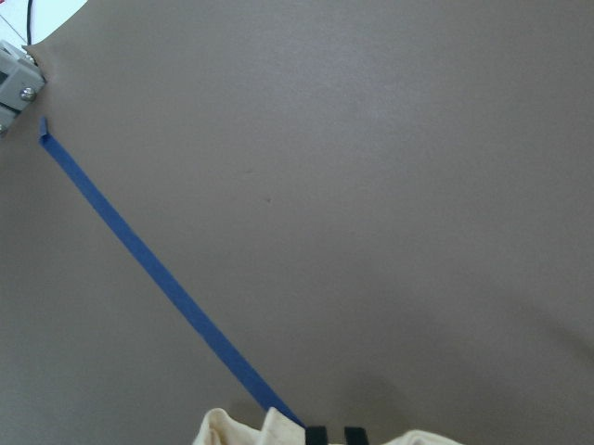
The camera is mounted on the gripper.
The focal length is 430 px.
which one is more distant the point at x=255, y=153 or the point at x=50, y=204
the point at x=50, y=204
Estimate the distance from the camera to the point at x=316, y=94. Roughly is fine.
240 millimeters
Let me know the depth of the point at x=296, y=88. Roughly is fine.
245 millimeters
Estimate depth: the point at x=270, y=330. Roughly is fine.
219 millimeters
